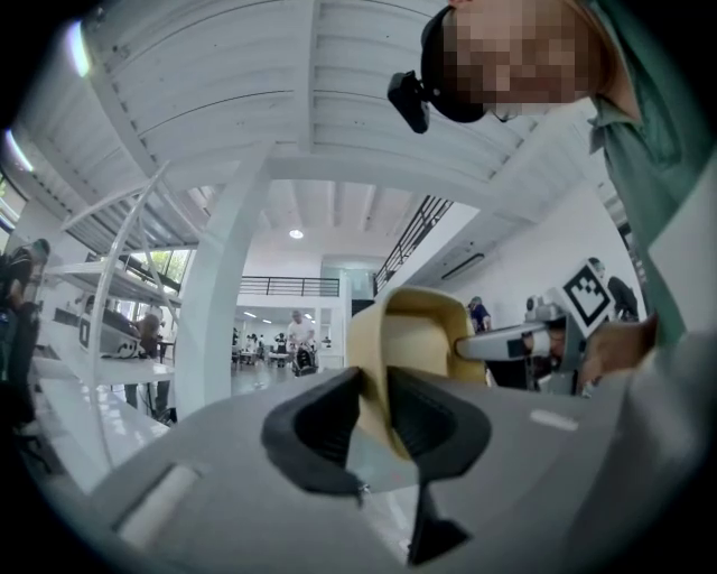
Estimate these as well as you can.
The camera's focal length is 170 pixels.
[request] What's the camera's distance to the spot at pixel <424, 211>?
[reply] 3.388 metres
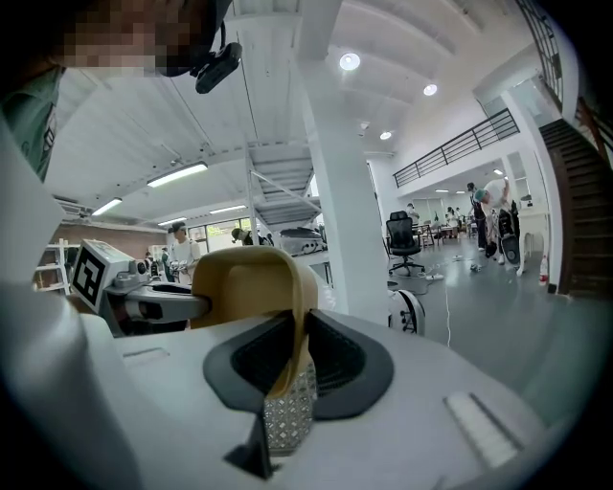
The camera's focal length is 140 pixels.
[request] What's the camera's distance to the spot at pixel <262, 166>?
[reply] 1.175 metres
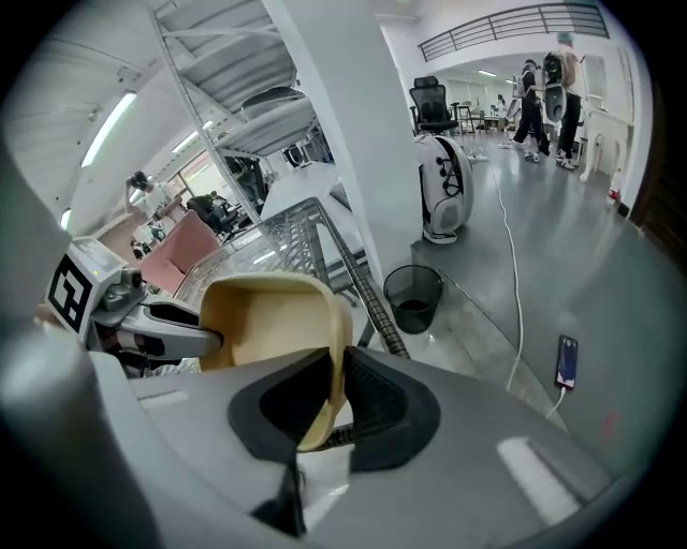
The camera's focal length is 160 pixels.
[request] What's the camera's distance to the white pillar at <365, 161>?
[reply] 0.447 metres
